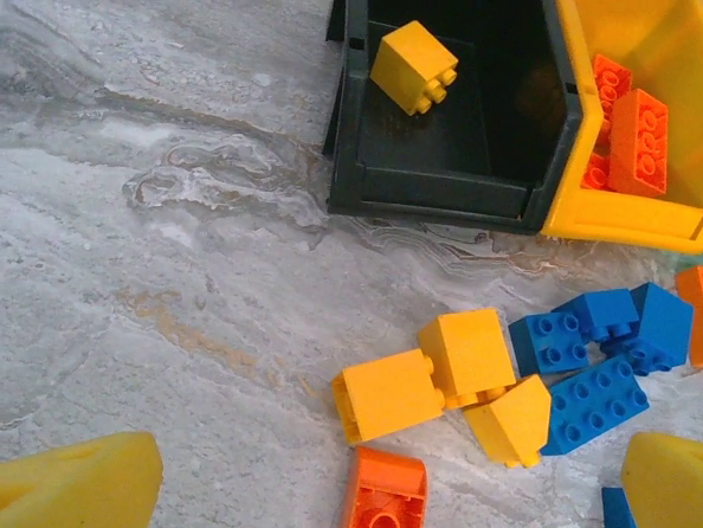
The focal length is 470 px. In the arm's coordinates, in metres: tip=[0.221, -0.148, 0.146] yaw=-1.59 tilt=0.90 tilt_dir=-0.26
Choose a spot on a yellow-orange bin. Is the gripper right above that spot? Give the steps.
Yellow-orange bin: pixel (666, 40)
Spot straight below the gripper: (305, 476)
Error right in the image ≈ 0.221 m
Error up in the image ≈ 0.281 m
Image right, in the arm's axes = (cos(yaw), sin(yaw)) = (cos(-1.59), sin(-1.59)) = (-0.019, -1.000)
Image up, in the arm's axes = (-sin(yaw), cos(yaw)) = (1.000, -0.019)
Move = error right × image right + error up × image up = 0.221 × (-0.019, -1.000) + 0.281 × (1.000, -0.019) = (0.277, -0.226) m
Goal = tip + move = (0.221, -0.148) + (0.277, -0.226) = (0.498, -0.374) m
Length of the move = √(0.277² + (-0.226)²) = 0.357 m
Lined up (within 0.02 m)? 0.357 ≥ 0.02, so no
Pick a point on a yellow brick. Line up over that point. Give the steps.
Yellow brick: pixel (414, 68)
Spot straight below the gripper: (305, 476)
Error right in the image ≈ 0.042 m
Error up in the image ≈ 0.223 m
Image right, in the arm's axes = (cos(yaw), sin(yaw)) = (cos(-1.59), sin(-1.59)) = (-0.019, -1.000)
Image up, in the arm's axes = (-sin(yaw), cos(yaw)) = (1.000, -0.019)
Move = error right × image right + error up × image up = 0.042 × (-0.019, -1.000) + 0.223 × (1.000, -0.019) = (0.222, -0.046) m
Goal = tip + move = (0.221, -0.148) + (0.222, -0.046) = (0.443, -0.194) m
Length of the move = √(0.222² + (-0.046)²) = 0.227 m
Already lined up (within 0.02 m)? 0.227 ≥ 0.02, so no
